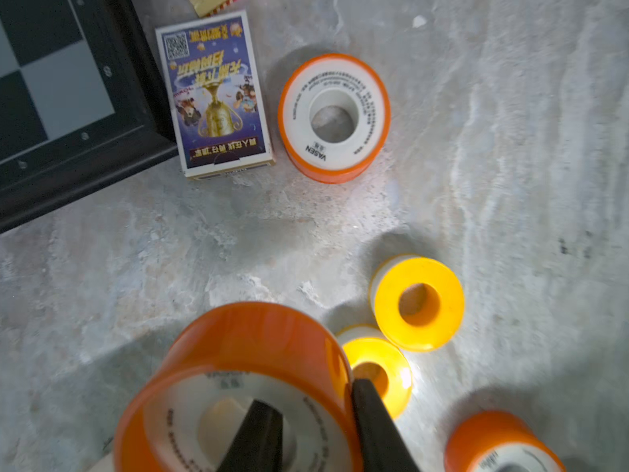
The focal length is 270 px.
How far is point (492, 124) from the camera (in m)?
0.192
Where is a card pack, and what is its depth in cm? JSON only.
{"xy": [220, 93], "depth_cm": 17.8}
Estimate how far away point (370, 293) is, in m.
0.196
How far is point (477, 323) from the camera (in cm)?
19.7
